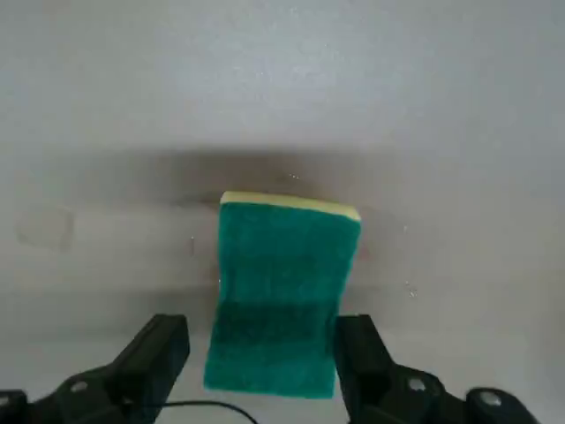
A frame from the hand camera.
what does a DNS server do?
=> It translates domain names into IP addresses.
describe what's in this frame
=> A green sponge-like pad with a yellow edge sits between two black gripper fingers over a smudged, light grey surface, with a thin dark cable at the bottom.
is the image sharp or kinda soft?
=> It's fairly soft and low-res, with little fine detail.
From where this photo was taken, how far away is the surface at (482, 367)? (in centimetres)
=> 21.9
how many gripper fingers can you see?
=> Two black gripper fingers are visible.
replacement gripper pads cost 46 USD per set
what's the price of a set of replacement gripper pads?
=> 46 USD per set
